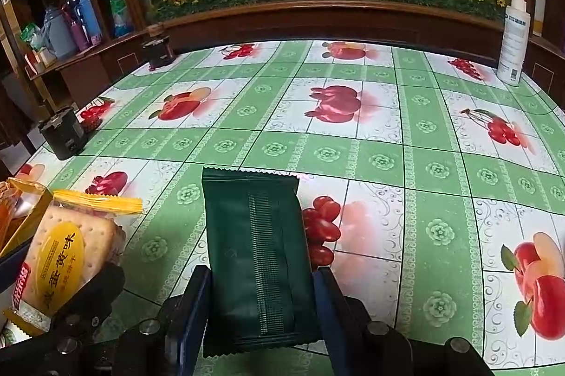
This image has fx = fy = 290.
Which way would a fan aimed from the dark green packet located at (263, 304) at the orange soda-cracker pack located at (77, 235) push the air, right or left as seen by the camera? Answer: left
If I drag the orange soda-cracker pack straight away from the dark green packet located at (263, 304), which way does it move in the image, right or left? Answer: left
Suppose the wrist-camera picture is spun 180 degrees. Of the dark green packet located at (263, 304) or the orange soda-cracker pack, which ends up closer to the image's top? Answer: the dark green packet
